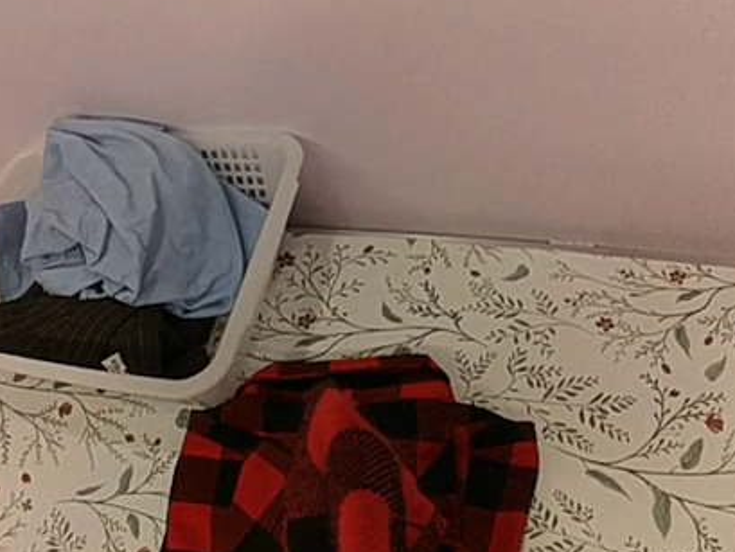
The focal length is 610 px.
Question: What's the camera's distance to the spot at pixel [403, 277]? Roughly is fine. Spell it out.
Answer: Fifty-five centimetres

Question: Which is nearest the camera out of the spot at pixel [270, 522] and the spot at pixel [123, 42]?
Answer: The spot at pixel [270, 522]

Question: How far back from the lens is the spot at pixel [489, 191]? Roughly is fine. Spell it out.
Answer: Fifty-four centimetres

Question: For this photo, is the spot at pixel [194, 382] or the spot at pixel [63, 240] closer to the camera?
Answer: The spot at pixel [194, 382]

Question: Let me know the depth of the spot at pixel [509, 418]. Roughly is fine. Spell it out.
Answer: Forty-six centimetres

